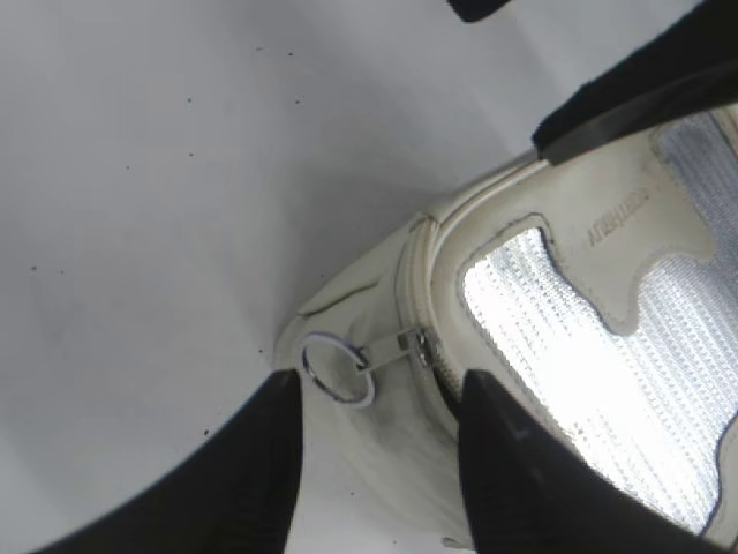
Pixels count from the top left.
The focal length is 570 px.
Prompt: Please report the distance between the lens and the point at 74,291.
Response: The depth is 9.9 inches.

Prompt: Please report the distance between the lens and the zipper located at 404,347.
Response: The depth is 6.3 inches.

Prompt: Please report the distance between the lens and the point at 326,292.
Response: The depth is 11.4 inches.

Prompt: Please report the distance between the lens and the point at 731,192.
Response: The depth is 9.0 inches.

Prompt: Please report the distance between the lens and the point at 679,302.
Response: The depth is 8.0 inches.

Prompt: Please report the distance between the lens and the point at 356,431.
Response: The depth is 8.3 inches.

